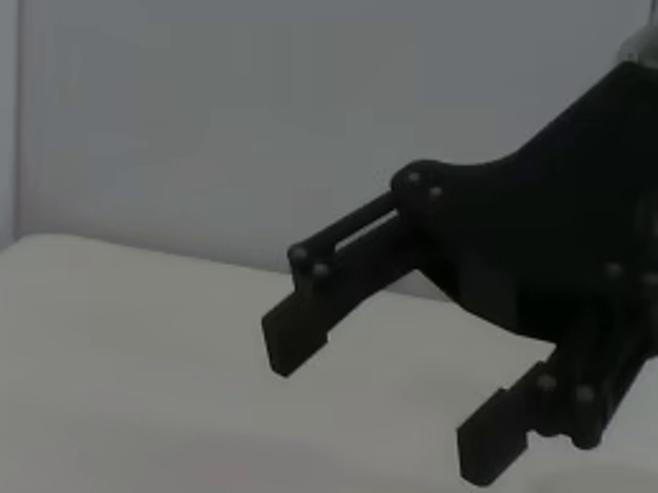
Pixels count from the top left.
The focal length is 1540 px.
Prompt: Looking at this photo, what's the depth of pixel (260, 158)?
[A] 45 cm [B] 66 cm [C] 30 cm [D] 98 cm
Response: [D] 98 cm

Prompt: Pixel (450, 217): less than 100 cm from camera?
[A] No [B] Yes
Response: [B] Yes

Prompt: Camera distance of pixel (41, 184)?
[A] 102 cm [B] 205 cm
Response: [A] 102 cm

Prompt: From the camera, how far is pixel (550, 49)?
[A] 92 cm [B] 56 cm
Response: [A] 92 cm

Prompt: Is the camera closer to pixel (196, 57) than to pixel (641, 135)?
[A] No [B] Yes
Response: [A] No

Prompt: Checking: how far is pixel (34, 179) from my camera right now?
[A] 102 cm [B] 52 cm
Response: [A] 102 cm

